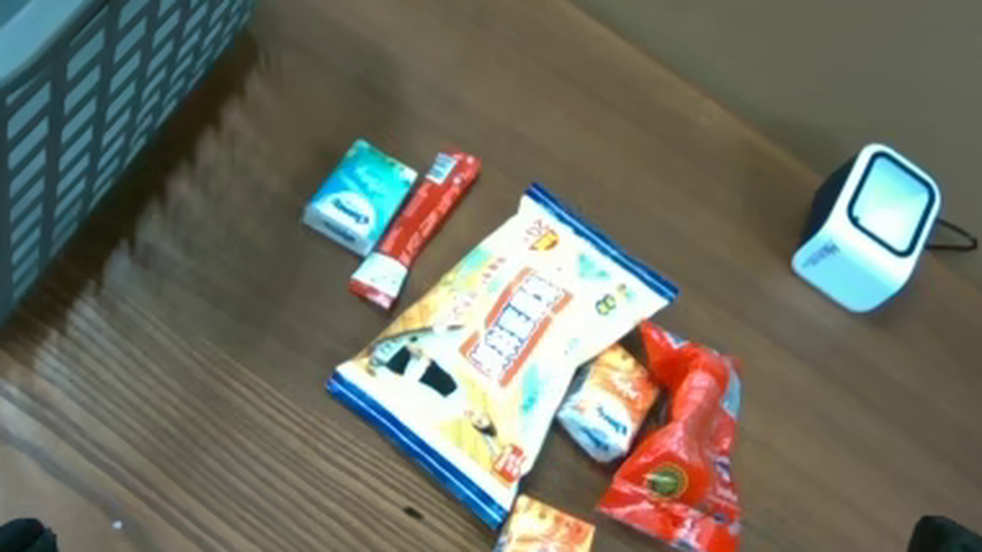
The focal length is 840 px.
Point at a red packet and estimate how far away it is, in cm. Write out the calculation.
Position in the image: (673, 499)
Edge pixels: (665, 541), (710, 350)
Size in the image = sqrt((710 - 665)^2 + (541 - 350)^2) = 196 px
Real size: about 13.0 cm
Distance = focal length * real size / size in the image = 840 * 13.0 / 196 = 55.7 cm
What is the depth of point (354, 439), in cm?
52.1
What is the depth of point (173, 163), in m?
0.57
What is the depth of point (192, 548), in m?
0.46
